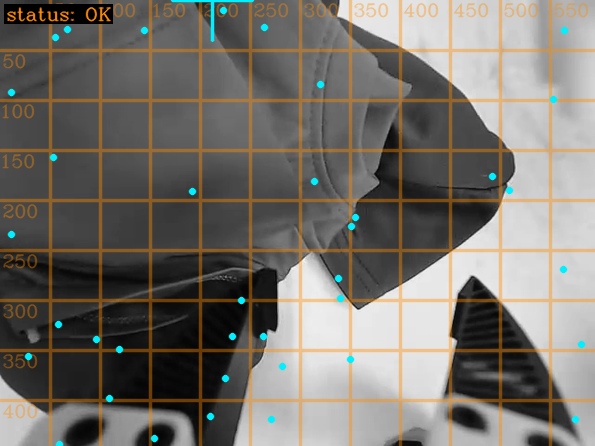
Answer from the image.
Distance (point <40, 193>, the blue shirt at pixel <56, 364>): 8 centimeters.
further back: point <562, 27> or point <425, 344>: Point <425, 344>.
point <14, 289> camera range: 16 centimeters.
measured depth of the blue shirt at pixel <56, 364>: 18 centimeters.
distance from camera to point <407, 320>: 24 centimeters.
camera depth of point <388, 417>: 25 centimeters.
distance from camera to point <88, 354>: 19 centimeters.
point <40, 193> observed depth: 14 centimeters.
